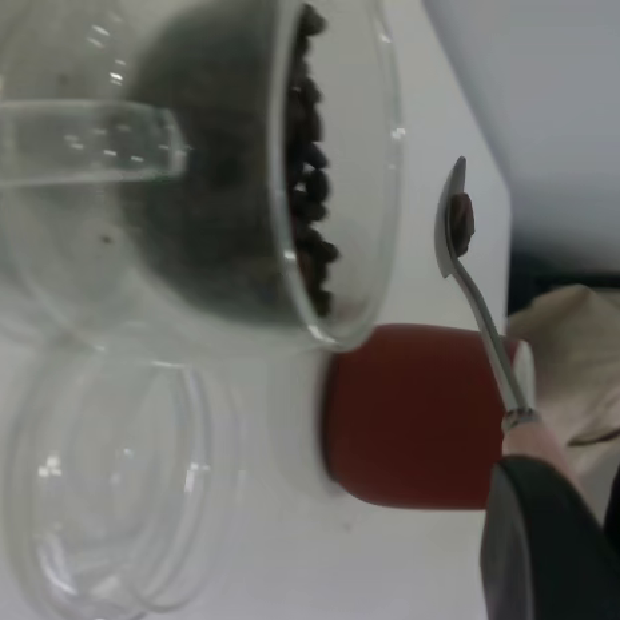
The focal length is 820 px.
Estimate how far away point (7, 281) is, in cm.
20.3
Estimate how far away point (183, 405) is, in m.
0.278
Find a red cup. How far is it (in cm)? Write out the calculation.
Pixel: (414, 417)
Opposite edges: (407, 506), (416, 325)
Apparent size = sqrt((416 - 407)^2 + (506 - 325)^2) = 181 px
Actual size ≈ 8.5 cm
Distance = focal length * actual size / apparent size = 820 * 8.5 / 181 = 38.5 cm
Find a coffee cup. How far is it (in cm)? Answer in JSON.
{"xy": [186, 173], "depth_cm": 17.5}
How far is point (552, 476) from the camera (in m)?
0.114
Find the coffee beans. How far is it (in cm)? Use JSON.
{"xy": [310, 186], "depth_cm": 20.8}
